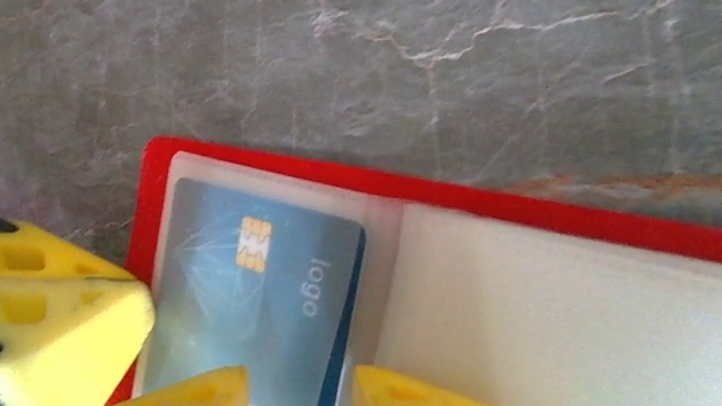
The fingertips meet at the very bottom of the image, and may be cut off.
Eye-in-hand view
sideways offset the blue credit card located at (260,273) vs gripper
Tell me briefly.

Approximately 0.009m left.

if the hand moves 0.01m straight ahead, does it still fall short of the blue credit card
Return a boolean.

true

